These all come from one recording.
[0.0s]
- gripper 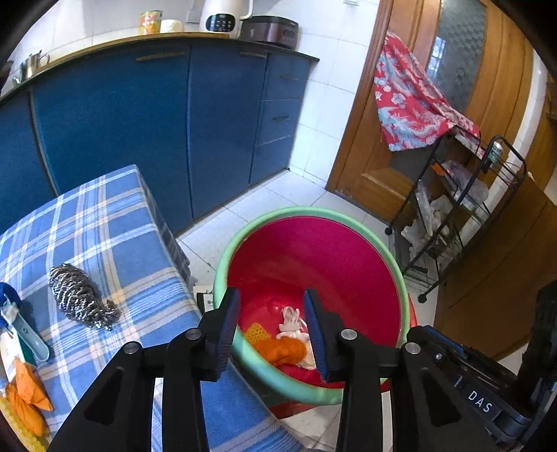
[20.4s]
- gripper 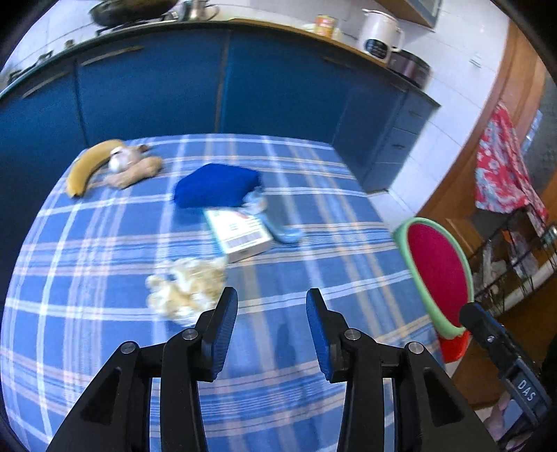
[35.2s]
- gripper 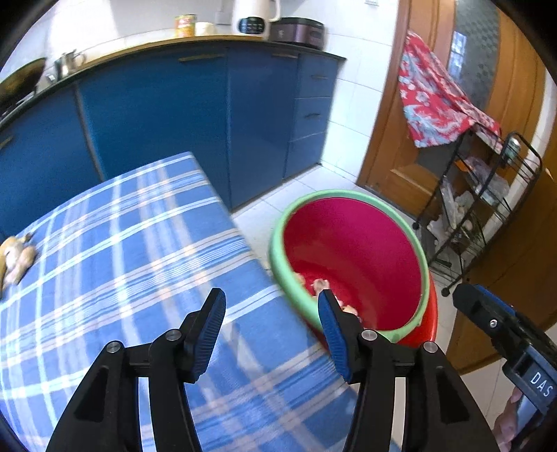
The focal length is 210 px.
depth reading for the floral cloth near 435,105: 63.8 centimetres
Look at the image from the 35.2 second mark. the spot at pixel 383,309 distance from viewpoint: 35.4 centimetres
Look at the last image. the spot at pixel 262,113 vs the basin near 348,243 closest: the basin near 348,243
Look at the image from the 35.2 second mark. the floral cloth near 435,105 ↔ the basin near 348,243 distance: 91.0 centimetres
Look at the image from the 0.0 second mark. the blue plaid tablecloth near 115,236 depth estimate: 19.1 centimetres
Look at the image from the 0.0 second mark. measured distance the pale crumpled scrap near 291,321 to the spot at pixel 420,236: 81.8 centimetres
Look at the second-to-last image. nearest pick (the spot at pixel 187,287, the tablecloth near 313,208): the spot at pixel 187,287
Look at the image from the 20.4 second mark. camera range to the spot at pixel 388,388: 14.9 centimetres
